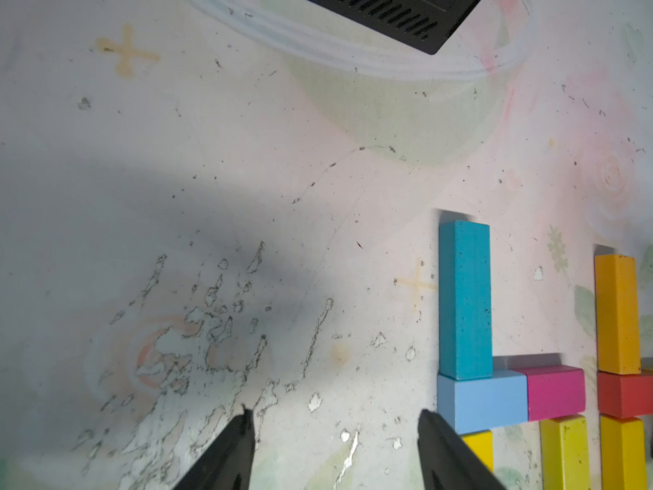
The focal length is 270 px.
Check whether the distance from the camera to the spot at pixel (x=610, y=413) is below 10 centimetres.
No
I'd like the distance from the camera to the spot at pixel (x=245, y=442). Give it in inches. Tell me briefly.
Seen from the camera, the spot at pixel (x=245, y=442) lies at a depth of 3.2 inches.
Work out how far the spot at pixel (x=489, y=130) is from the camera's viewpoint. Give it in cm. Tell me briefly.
The spot at pixel (x=489, y=130) appears at a camera distance of 19.8 centimetres.
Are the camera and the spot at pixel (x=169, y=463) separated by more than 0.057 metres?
Yes
